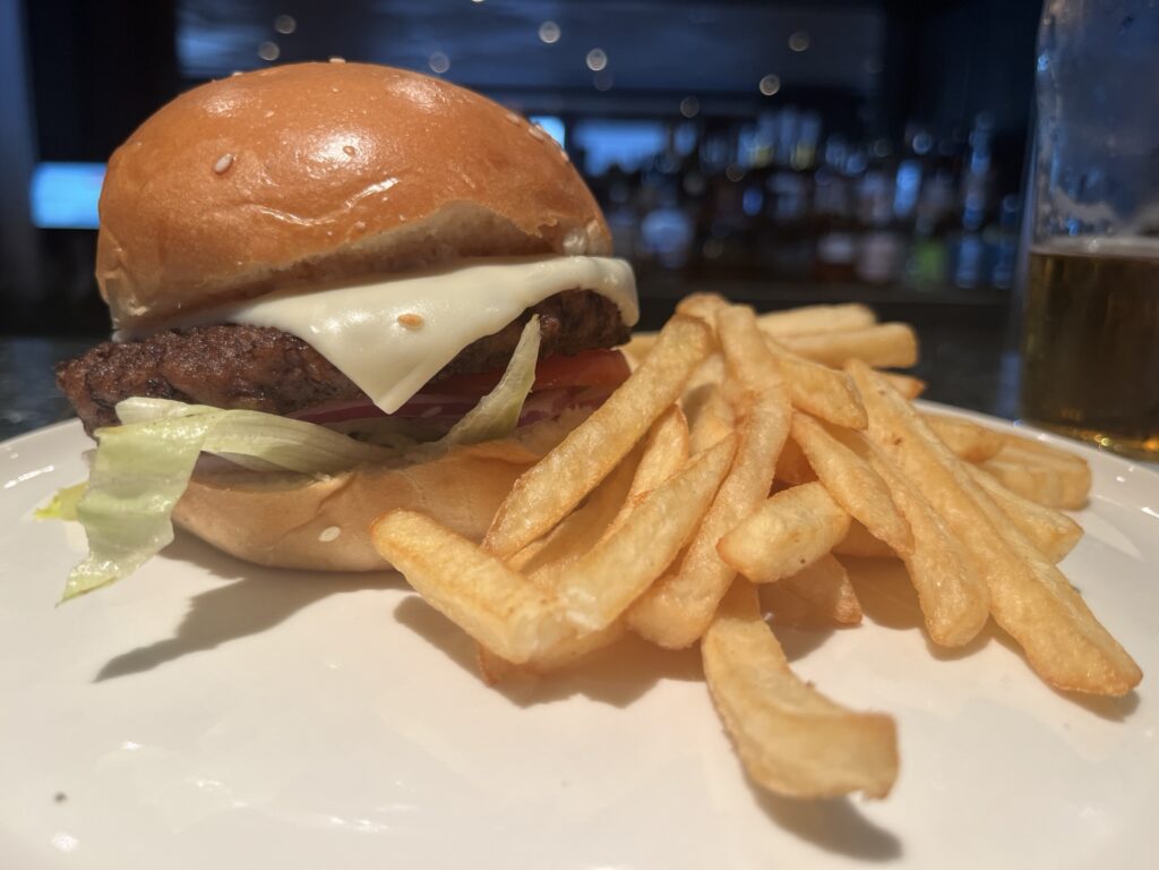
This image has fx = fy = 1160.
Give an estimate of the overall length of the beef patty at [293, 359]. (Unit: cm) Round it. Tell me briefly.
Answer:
12 cm or so.
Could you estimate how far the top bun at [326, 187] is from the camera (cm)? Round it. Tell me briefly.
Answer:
About 23 cm.
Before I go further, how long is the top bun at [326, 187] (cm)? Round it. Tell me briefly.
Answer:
Around 10 cm long.
